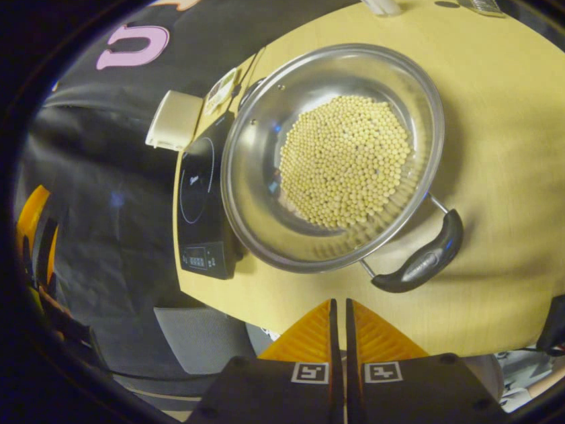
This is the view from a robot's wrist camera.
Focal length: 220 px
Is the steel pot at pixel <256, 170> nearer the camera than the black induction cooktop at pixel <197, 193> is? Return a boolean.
True
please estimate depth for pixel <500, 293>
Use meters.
0.105 m
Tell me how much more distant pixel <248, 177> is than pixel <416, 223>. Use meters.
0.118 m
